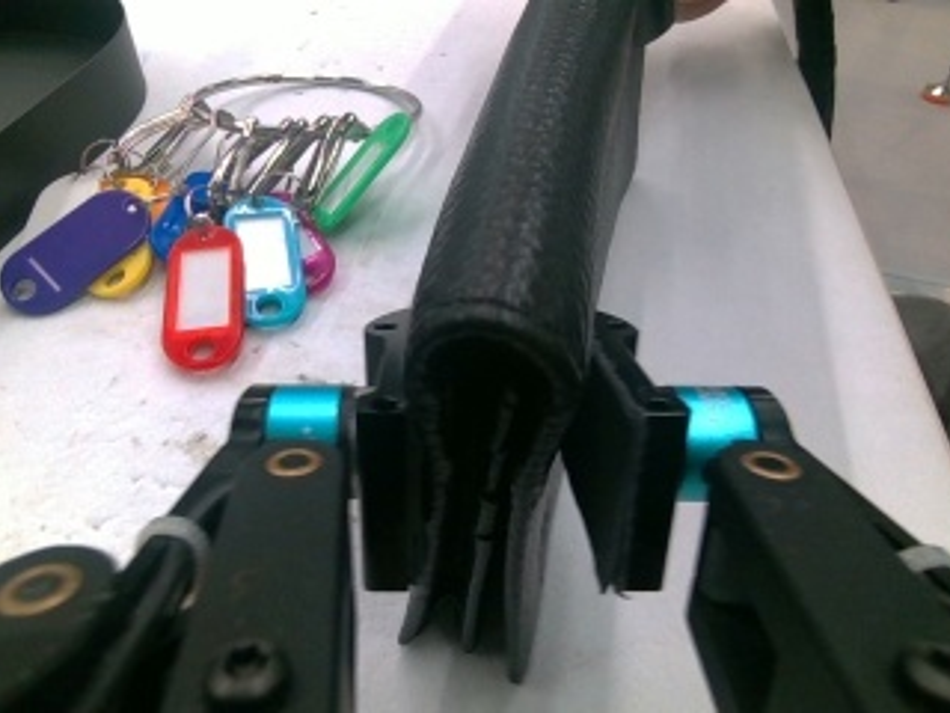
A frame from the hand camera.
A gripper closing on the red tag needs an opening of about 0.020 m.
